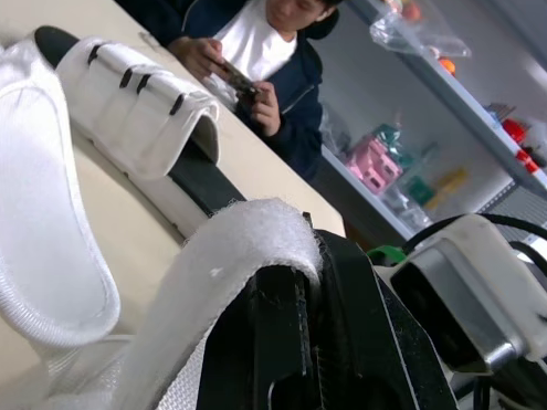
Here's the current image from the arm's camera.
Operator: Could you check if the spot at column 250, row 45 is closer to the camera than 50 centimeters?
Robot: nope
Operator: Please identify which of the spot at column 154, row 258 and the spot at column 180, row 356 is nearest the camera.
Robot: the spot at column 180, row 356
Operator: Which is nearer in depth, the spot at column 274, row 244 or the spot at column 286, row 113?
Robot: the spot at column 274, row 244
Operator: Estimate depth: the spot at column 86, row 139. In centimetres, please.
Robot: 30.2 centimeters
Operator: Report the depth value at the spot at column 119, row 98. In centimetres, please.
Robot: 28.9 centimeters
